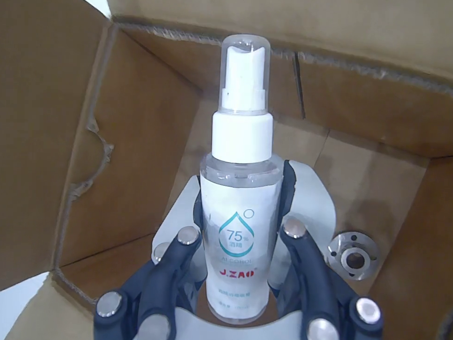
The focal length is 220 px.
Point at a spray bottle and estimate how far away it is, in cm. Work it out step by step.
Location: (240, 174)
Opposite edges: (200, 177), (281, 181)
Span in the image = √((281 - 200)² + (181 - 177)²) = 81 px
True span ≈ 3.7 cm
Depth = focal length × true span / span in the image = 220 × 3.7 / 81 = 10.0 cm
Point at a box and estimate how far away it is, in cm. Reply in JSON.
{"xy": [409, 86], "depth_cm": 12.4}
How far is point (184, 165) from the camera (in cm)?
31.5
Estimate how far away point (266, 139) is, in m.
0.097
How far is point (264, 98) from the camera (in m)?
0.095
